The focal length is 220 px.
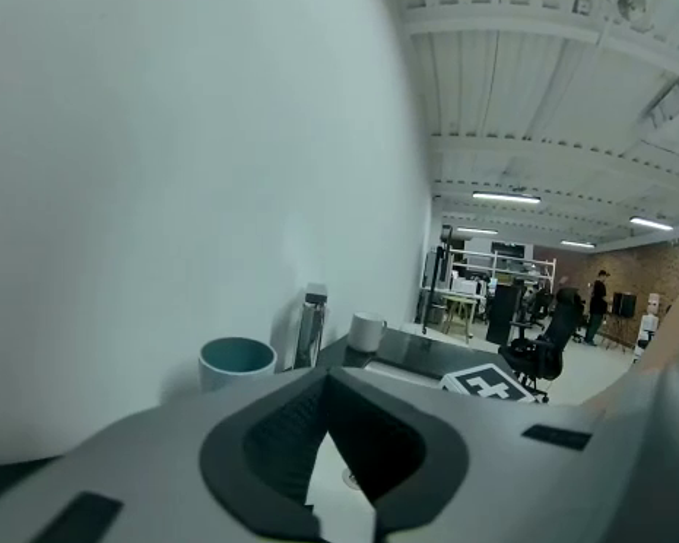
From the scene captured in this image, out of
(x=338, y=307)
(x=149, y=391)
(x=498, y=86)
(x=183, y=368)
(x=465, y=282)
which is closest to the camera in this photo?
(x=149, y=391)

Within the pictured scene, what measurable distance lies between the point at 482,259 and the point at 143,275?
6.746m

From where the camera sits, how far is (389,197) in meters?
1.087

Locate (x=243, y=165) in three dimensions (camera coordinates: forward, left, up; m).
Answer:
(0.275, 0.136, 0.150)

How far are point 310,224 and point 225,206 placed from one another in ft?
0.720

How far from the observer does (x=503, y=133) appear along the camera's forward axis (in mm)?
2475

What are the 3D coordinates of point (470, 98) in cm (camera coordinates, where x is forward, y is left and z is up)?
(201.7, -162.8, 206.4)

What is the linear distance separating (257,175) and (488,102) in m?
3.220

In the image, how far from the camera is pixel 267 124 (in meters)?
0.296

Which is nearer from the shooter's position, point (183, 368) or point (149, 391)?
point (149, 391)

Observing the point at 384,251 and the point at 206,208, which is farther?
the point at 384,251

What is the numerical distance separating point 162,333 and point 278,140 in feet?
1.095

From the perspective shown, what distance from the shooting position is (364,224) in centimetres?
78.6

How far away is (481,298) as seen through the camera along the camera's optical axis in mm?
4378

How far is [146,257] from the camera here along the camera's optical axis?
18.3 cm

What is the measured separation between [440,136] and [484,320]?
4.784 meters

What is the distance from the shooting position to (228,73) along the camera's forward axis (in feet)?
0.683

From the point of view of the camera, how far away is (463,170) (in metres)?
3.802

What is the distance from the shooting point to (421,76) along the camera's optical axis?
1.859 m

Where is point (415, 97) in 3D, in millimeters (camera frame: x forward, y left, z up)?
(1621, -713, 1573)

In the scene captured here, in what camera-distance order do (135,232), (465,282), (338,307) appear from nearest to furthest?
1. (135,232)
2. (338,307)
3. (465,282)

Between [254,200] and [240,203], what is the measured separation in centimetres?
2.9

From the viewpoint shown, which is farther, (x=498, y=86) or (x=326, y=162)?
(x=498, y=86)
